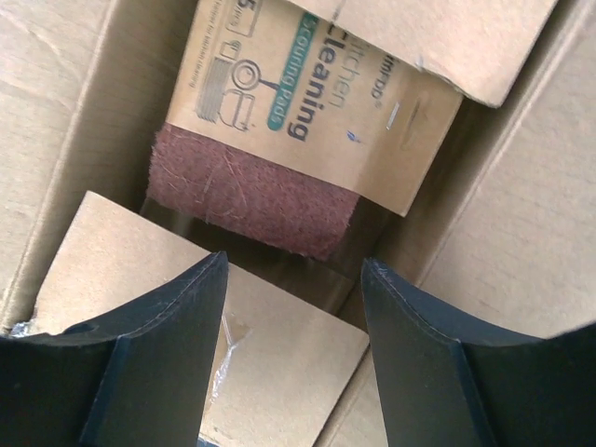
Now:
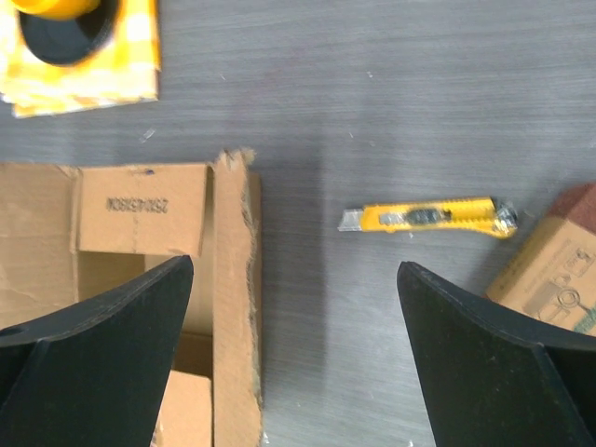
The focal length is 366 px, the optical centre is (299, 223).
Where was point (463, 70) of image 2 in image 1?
out of view
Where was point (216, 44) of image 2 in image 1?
out of view
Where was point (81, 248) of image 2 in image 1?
out of view
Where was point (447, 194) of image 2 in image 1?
out of view
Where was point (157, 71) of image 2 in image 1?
out of view
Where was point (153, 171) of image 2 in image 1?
out of view
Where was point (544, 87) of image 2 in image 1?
out of view
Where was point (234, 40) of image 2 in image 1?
out of view
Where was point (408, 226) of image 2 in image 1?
out of view
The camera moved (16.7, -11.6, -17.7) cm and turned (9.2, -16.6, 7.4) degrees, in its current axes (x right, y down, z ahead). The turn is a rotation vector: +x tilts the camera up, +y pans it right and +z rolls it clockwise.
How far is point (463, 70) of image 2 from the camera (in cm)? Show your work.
Same point in image 1: out of view, so can't triangulate
Depth by eye ≈ 31.2 cm
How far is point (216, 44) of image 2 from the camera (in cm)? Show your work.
Same point in image 1: out of view, so can't triangulate
Depth by eye ≈ 38.4 cm
